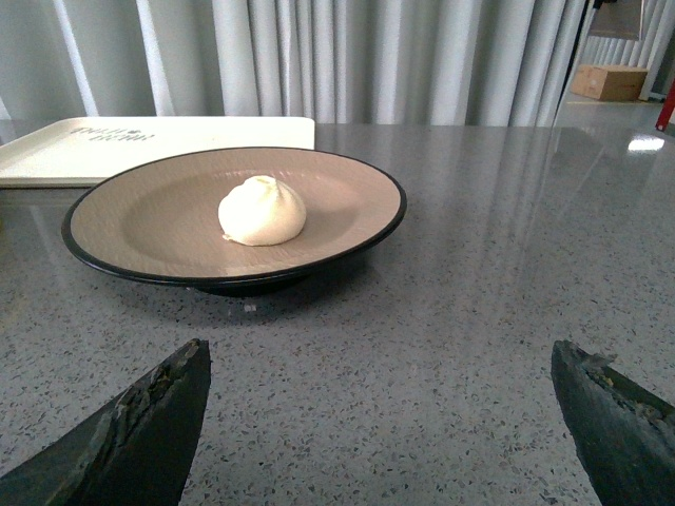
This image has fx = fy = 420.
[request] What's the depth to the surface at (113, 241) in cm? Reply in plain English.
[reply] Approximately 24.6 centimeters.
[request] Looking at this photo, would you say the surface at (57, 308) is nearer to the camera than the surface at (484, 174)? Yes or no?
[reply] Yes.
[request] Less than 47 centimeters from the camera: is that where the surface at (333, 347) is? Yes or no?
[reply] Yes.
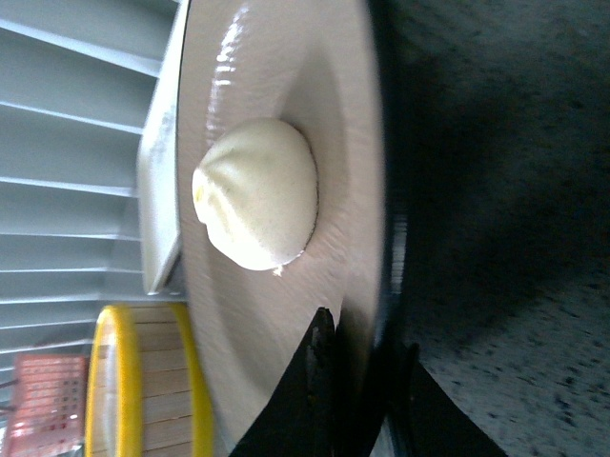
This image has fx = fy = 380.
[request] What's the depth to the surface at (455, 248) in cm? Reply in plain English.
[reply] Approximately 12.9 centimeters.
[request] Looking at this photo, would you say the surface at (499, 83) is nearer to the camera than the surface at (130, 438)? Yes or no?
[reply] Yes.
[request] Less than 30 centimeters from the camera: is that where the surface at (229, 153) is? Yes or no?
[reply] Yes.
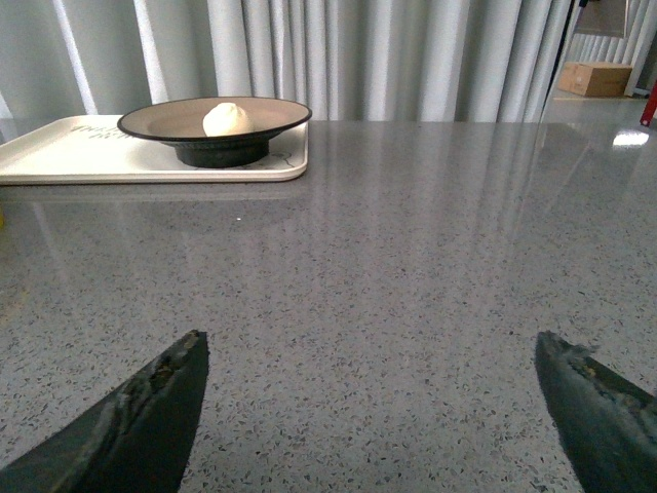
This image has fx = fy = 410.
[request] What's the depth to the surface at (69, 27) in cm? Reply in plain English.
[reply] Approximately 61.4 centimeters.
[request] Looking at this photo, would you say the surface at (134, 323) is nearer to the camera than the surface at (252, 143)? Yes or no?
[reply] Yes.
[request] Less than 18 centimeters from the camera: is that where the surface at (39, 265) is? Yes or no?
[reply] No.
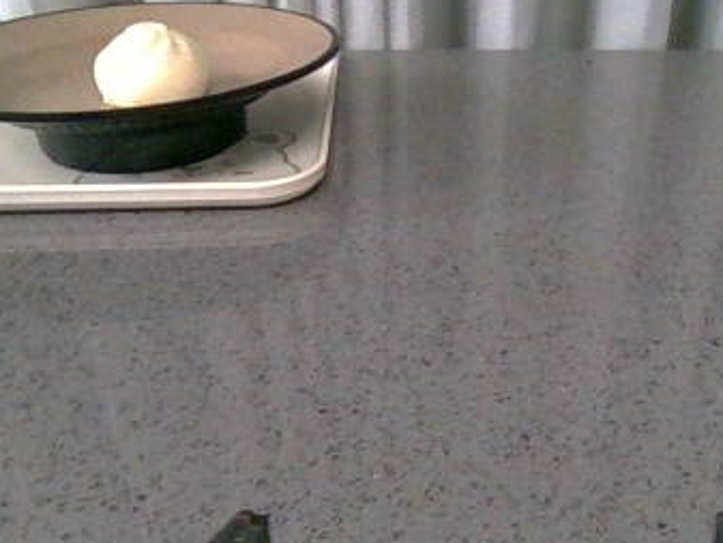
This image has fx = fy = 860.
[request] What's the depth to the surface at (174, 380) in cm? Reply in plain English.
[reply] Approximately 29.0 centimeters.
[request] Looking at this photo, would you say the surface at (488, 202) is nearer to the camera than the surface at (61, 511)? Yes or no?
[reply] No.
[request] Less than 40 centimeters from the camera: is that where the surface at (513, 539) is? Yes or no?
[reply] Yes.
